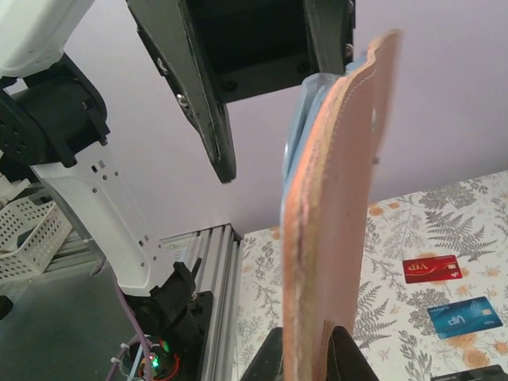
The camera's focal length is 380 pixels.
Laying a cloth over one half of the frame, left or right, which half leaves the blue card seen at [460, 318] covered?
=> right
Dragging the red card seen at [426, 270] to the left in the image: away from the centre or toward the centre?
=> toward the centre
